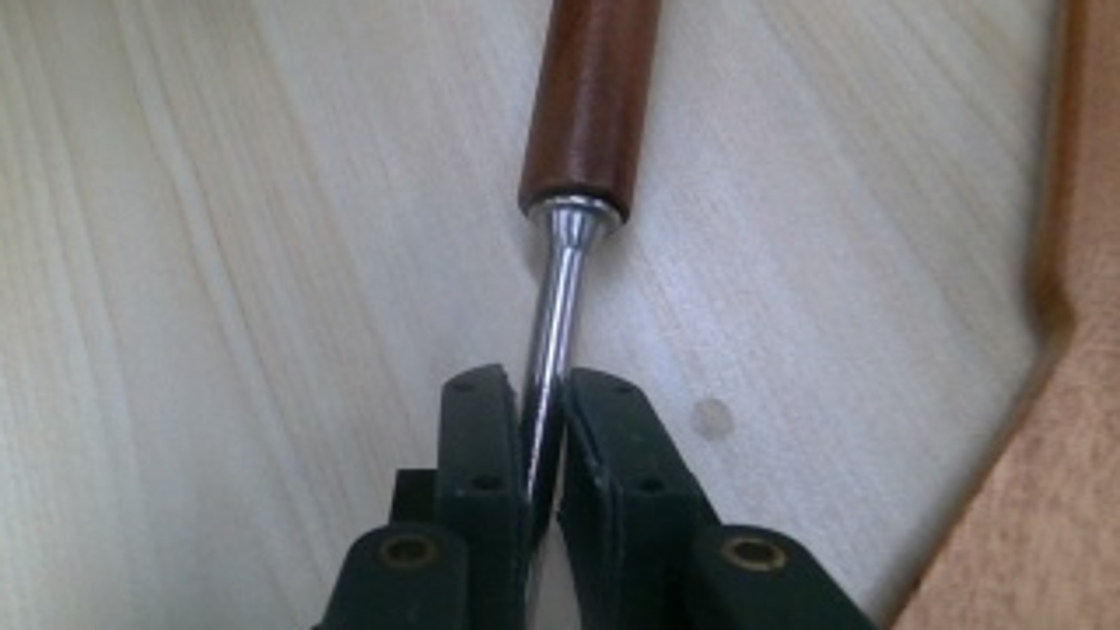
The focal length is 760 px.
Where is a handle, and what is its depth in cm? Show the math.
Location: (582, 148)
Endpoints: (542, 81), (646, 96)
Size in pixels = √((646 − 542)² + (96 − 81)²) = 105 px
Real size ≈ 1.6 cm
Distance from the camera = focal length × real size ÷ size in pixels = 760 × 1.6 ÷ 105 = 11.6 cm
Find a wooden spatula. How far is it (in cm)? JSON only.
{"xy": [1072, 568], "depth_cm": 9.5}
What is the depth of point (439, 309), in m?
0.125
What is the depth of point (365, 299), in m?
0.128
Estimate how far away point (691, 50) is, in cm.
12.8
